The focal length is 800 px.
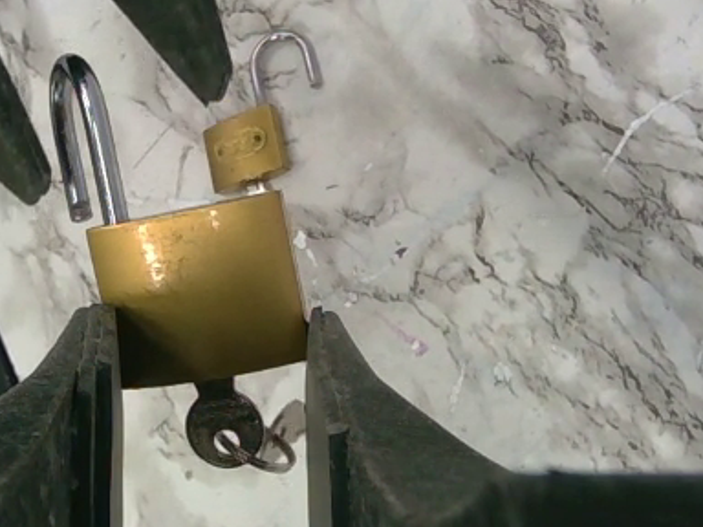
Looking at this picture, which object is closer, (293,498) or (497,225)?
(497,225)

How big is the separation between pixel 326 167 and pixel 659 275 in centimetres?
13.7

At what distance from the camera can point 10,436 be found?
0.084 m

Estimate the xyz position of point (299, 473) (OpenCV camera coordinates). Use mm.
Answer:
(-23, 88, 339)

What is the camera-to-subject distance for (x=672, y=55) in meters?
0.296

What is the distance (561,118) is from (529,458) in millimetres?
127

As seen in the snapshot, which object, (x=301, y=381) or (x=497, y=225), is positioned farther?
(x=301, y=381)

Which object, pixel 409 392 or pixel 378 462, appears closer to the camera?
pixel 378 462

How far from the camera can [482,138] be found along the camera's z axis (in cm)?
32.0

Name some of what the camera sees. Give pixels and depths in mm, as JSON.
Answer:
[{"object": "padlock", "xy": [187, 279], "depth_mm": 139}]

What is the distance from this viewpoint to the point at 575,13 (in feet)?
1.017

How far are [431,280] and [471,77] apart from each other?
8.3cm

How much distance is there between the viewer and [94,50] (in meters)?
0.408

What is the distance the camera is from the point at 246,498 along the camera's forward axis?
34.8cm

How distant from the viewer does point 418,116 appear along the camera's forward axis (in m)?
0.332

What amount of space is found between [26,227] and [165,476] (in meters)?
0.157

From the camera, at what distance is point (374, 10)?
0.343 m

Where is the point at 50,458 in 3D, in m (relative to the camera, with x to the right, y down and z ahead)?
(-0.033, 0.021, 0.084)
